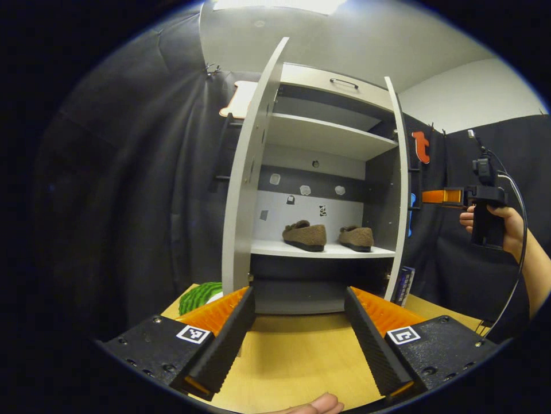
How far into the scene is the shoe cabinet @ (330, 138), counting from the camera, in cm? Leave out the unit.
62.1
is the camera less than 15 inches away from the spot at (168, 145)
nope
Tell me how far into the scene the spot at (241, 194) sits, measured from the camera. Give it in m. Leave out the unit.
0.235
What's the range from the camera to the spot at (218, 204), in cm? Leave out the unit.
80.2
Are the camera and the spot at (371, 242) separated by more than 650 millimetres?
nope
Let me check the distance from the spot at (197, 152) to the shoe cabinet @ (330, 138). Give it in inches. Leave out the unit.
23.6
